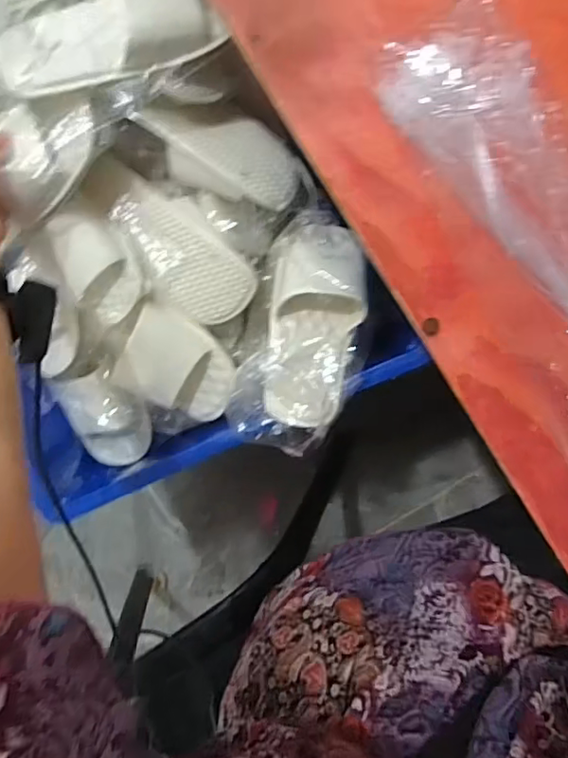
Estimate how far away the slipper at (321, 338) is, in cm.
59.6
